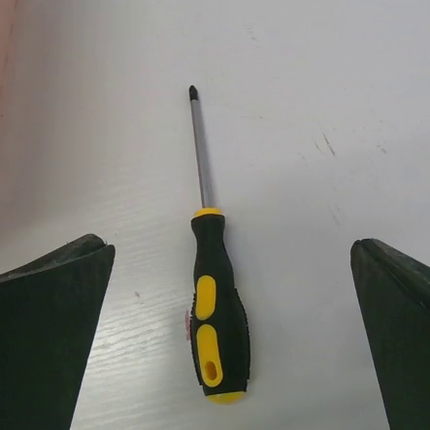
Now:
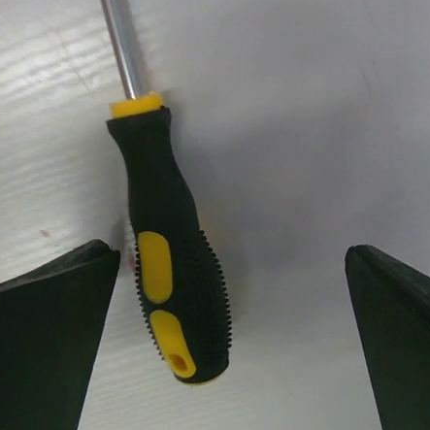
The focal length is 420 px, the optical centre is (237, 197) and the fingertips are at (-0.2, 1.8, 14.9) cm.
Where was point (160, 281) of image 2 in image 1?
[207, 303]
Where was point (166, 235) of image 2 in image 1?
[214, 276]
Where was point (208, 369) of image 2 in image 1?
[233, 380]
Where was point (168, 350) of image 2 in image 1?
[205, 358]
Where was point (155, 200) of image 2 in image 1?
[211, 259]
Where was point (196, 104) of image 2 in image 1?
[242, 224]
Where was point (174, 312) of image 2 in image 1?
[213, 324]
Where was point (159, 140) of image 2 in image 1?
[218, 230]
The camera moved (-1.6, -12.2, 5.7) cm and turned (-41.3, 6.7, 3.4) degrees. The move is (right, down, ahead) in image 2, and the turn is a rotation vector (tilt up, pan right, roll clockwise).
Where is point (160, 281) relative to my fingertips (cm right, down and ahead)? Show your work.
Same point in image 1: (207, 303)
Lens distortion: small
Without the rotation = (207, 303) rotated by (41.3, -6.7, -3.4) degrees = (147, -16)
Parallax in y = -16 − 281 = -297 px
Pixels from centre = -16 − 197 = -213 px
Depth = (focal length × move down − pixels from centre × move ahead) ÷ parallax = (420 × (-12.2) − (-213) × 5.7) ÷ (-297) = (-5124 − (-1214.1)) ÷ (-297) = -3909.9 ÷ (-297) = 13.2 cm
Right of the camera = (x − centre x) × depth ÷ focal length = (160 − 237) × 13.2 ÷ 420 = -2.4 cm
Down from the camera = (y − centre y) × depth ÷ focal length = (281 − 197) × 13.2 ÷ 420 = 2.6 cm
From the fingertips = (right, down, depth) − fingertips = (-2.4, 2.6, 13.2) − (-0.2, 1.8, 14.9) = (-2.2, 0.8, -1.7) cm
Between the fingers? maybe
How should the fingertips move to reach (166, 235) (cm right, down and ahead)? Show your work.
Same point in image 1: (214, 276)
Lens distortion: small
Without the rotation = (214, 276) rotated by (41.3, -6.7, -3.4) degrees = (150, -50)
Parallax in y = -50 − 235 = -285 px
Pixels from centre = -50 − 197 = -247 px
Depth = (focal length × move down − pixels from centre × move ahead) ÷ parallax = (420 × (-12.2) − (-247) × 5.7) ÷ (-285) = (-5124 − (-1407.9)) ÷ (-285) = -3716.1 ÷ (-285) = 13.0 cm
Right of the camera = (x − centre x) × depth ÷ focal length = (166 − 237) × 13.0 ÷ 420 = -2.2 cm
Down from the camera = (y − centre y) × depth ÷ focal length = (235 − 197) × 13.0 ÷ 420 = 1.2 cm
From the fingertips = (right, down, depth) − fingertips = (-2.2, 1.2, 13.0) − (-0.2, 1.8, 14.9) = (-2.0, -0.6, -1.9) cm
Between the fingers? no
